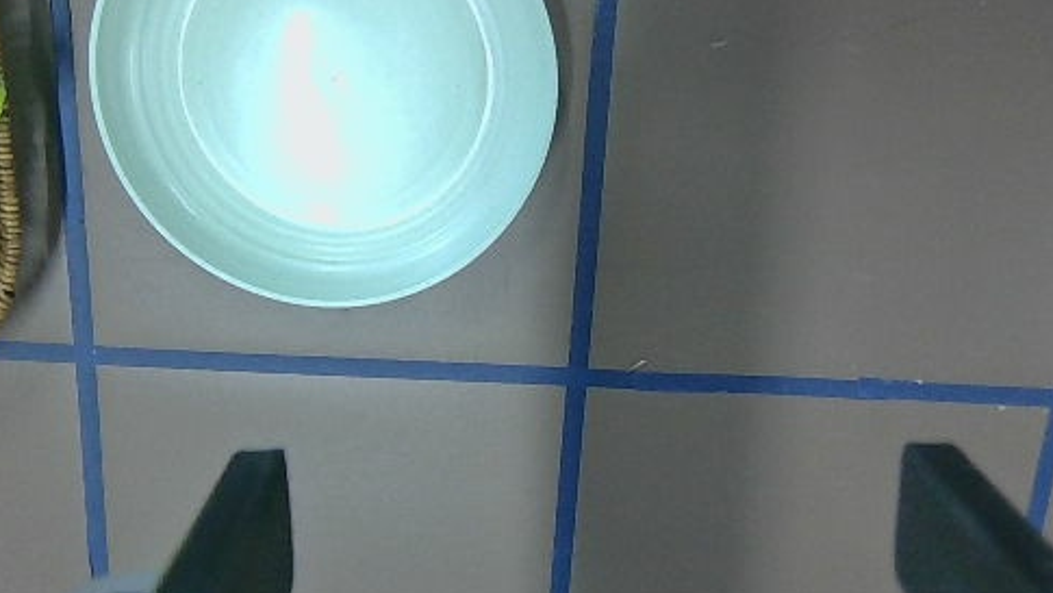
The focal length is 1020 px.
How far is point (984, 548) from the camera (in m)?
0.117
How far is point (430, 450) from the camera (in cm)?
50.3
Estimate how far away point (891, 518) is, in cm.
51.5
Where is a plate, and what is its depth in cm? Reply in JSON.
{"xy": [324, 83], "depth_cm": 44.7}
